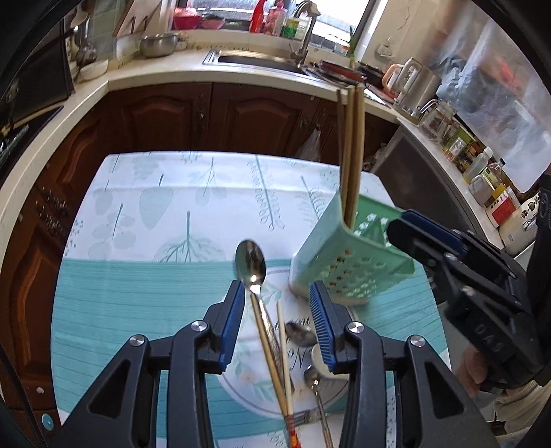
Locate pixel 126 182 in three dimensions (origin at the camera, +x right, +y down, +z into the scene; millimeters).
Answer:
(-277, -98, 321)

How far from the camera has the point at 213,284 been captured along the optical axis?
0.900 feet

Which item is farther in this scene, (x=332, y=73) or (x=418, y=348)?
(x=332, y=73)

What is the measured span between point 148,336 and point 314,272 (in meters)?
0.221

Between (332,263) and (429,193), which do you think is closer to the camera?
(332,263)

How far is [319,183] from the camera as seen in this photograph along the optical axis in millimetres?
443

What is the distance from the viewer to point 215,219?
33.0 centimetres

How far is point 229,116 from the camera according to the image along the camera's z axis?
64.0cm

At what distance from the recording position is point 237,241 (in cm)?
31.9

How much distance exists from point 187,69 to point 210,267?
620mm

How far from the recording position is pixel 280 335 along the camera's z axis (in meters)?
0.246

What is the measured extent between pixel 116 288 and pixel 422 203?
35.33 inches

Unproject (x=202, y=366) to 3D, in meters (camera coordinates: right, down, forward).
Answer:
(-0.028, 0.052, 0.069)

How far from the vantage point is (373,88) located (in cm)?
85.3

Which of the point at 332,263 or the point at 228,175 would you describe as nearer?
the point at 332,263

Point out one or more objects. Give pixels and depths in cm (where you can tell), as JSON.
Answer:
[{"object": "green perforated utensil basket", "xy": [348, 265], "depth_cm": 20.6}, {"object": "large steel spoon", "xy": [251, 265], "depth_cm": 27.0}, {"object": "white ceramic spoon", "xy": [319, 362]}]

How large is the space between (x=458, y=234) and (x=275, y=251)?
0.252 m

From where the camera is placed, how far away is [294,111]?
663 mm
